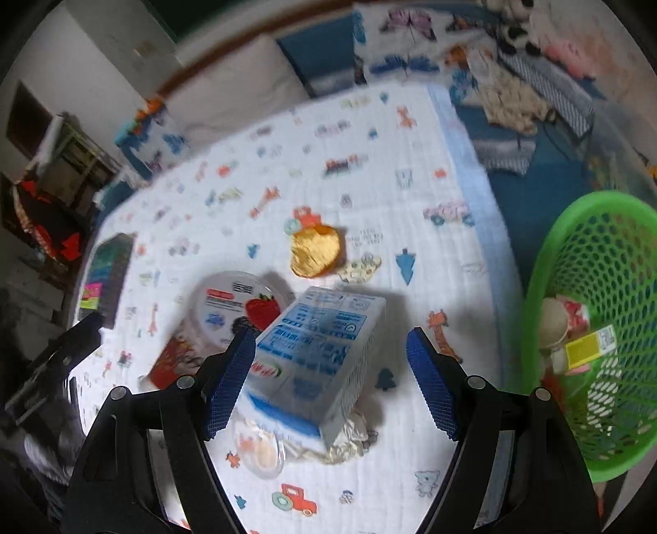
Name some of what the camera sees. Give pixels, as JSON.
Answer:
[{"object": "green basket", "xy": [596, 323]}]

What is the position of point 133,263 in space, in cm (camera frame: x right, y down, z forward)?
(-40.0, -0.4, 39.8)

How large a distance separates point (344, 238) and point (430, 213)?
0.09 m

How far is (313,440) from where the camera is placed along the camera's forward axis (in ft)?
0.33

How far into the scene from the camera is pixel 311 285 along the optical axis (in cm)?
23.6

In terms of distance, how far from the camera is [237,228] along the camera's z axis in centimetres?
30.7

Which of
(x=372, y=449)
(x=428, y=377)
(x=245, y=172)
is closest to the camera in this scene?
(x=428, y=377)

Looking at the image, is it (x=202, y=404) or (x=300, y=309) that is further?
(x=300, y=309)

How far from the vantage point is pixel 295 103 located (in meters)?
0.86

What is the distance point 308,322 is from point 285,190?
0.658 feet

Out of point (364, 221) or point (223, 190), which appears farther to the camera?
point (223, 190)

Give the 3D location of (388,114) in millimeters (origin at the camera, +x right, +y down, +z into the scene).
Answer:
(82, -212, 307)

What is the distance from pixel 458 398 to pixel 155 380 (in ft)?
0.71

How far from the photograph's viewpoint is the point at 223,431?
7.92 inches

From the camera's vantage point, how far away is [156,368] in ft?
0.55

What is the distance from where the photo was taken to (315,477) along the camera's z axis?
0.16 m

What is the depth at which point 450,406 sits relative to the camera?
2.59 inches

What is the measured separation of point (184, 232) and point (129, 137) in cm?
140.4
